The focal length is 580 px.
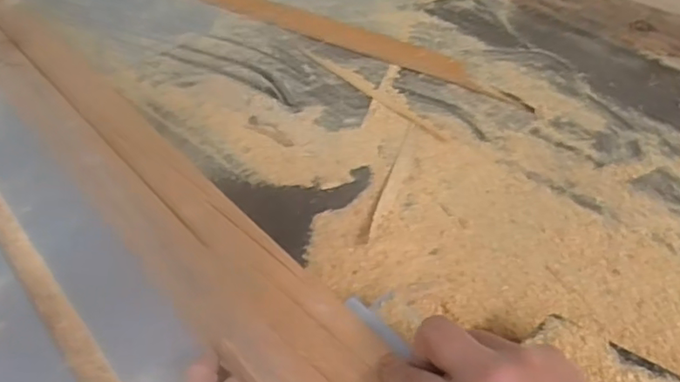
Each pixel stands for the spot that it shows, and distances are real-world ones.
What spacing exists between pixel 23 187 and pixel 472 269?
0.502m

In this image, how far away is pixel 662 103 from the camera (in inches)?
27.19

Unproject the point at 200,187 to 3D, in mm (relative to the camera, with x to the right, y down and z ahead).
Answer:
(-121, -3, 507)

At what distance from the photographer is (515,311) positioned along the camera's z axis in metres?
0.491

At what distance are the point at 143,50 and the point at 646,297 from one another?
0.729 m

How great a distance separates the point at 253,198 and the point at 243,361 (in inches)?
9.93

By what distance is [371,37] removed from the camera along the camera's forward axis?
0.840 metres

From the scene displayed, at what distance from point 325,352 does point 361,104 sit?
405 mm

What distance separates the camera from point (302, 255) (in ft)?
1.820

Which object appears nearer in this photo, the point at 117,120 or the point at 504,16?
the point at 117,120

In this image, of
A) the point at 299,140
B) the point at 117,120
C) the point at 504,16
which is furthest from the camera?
the point at 504,16

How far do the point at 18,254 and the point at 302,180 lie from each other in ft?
0.960

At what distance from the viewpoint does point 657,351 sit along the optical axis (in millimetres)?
455

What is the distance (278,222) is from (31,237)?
0.835 ft

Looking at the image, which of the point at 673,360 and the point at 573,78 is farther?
the point at 573,78

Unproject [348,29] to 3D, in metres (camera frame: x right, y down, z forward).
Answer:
(0.012, -0.241, 0.860)

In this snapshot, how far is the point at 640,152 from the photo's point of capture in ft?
2.060

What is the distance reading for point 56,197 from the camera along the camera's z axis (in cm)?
64.5

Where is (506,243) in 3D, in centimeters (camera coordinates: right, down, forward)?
(15.8, 5.0, 54.6)

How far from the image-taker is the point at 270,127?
0.698 metres

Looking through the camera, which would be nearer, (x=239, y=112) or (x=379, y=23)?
(x=239, y=112)

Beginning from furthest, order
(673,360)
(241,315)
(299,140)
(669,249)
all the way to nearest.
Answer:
1. (299,140)
2. (669,249)
3. (673,360)
4. (241,315)

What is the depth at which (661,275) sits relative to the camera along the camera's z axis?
1.656ft
